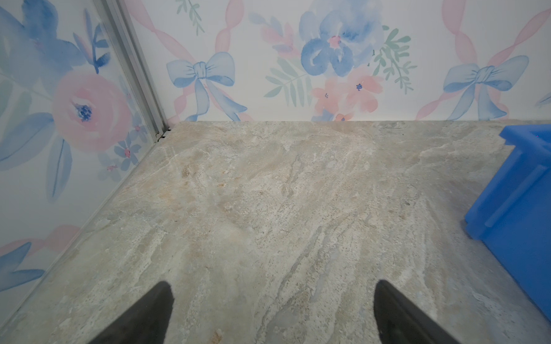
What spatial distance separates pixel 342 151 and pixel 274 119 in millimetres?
186

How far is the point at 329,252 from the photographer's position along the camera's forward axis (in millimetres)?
234

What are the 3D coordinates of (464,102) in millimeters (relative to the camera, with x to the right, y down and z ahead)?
(406, -141, 452)

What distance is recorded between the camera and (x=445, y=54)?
404 millimetres

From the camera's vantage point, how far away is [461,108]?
0.459 m

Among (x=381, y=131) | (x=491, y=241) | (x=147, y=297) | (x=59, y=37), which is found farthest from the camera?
(x=381, y=131)

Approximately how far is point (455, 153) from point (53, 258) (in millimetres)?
616

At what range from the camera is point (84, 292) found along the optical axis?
216mm

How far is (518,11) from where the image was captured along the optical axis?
1.187 ft

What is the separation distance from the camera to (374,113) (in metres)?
0.474

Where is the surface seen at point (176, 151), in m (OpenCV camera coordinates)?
(-0.192, -0.038, 0.405)

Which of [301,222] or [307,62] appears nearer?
[301,222]

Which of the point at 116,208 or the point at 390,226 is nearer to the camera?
the point at 390,226

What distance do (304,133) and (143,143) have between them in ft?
1.141

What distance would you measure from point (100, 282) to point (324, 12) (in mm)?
488

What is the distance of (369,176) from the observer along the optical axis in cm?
31.9

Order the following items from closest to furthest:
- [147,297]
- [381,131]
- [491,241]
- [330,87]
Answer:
[147,297] < [491,241] < [381,131] < [330,87]

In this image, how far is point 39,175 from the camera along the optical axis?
0.265 metres

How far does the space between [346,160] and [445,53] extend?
29.2 centimetres

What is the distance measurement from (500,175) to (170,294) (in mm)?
284

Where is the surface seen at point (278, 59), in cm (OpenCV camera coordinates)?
(0.6, -21.0, 41.6)

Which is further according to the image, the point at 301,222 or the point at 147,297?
the point at 301,222

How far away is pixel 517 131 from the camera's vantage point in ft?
0.606
